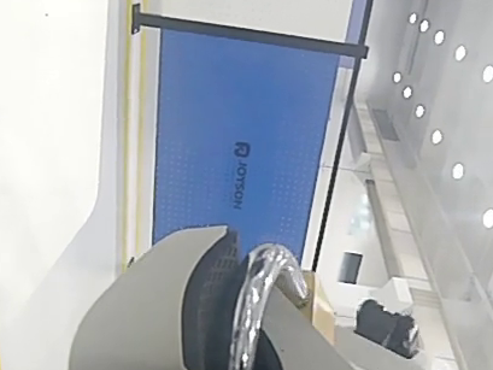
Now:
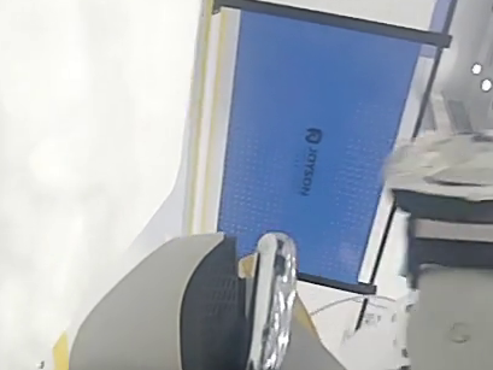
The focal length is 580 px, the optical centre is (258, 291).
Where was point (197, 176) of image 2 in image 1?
[129, 196]
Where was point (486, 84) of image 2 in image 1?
[407, 92]
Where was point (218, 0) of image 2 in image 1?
[137, 19]
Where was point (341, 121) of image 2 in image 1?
[269, 133]
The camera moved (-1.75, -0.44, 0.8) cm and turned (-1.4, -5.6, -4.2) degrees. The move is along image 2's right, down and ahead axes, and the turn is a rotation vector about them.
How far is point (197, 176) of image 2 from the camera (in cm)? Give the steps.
Same point in image 1: (129, 196)
Lens distortion: small
Without the rotation = (129, 196) rotated by (1.4, 5.6, 4.2) degrees = (195, 176)
Disparity in x = 195 − 197 = -2 px, too small to triangulate
Depth by eye ≈ 361.4 cm
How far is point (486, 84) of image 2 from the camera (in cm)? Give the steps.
Same point in image 1: (407, 92)
Lens distortion: small
Without the rotation = (407, 92) rotated by (1.4, 5.6, 4.2) degrees = (486, 83)
Disparity in y = 83 − 84 = -1 px, too small to triangulate
Depth by eye ≈ 775.7 cm
